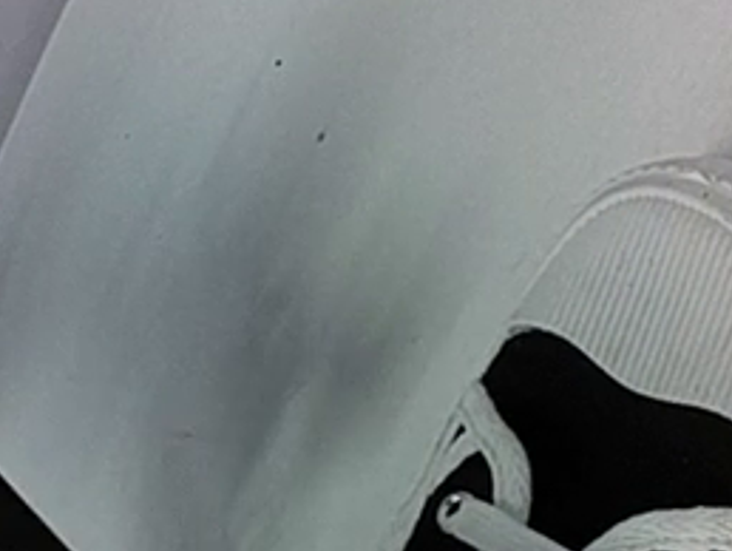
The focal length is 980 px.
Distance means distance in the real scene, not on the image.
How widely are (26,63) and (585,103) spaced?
47.6cm

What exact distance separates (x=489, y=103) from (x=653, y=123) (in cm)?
5.9

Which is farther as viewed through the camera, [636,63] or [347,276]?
[347,276]

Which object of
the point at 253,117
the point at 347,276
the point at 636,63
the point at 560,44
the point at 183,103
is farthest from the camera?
the point at 183,103

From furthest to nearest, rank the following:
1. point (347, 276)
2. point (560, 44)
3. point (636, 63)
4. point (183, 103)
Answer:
point (183, 103), point (347, 276), point (560, 44), point (636, 63)

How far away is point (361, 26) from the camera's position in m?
0.34

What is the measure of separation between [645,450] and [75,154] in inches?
16.21

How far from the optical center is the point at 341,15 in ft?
1.15

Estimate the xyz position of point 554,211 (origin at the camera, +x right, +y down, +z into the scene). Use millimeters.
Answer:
(49, -17, 250)

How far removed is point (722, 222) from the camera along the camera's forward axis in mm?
168

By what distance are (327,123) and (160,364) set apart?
120mm

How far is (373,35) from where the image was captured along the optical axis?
1.092 ft

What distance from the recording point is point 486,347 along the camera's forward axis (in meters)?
0.26

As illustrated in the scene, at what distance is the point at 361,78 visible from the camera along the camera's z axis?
331mm

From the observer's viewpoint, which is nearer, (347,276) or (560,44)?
(560,44)

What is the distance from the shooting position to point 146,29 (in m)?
0.48

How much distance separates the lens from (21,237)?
0.55 meters

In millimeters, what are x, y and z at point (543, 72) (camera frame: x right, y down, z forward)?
(49, -57, 267)

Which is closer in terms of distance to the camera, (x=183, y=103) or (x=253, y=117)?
(x=253, y=117)

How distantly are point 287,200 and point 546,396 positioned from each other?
178 millimetres

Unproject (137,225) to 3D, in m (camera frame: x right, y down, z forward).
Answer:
(-0.102, -0.023, 0.430)

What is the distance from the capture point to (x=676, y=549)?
0.499 feet

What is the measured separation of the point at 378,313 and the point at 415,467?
2.00 inches
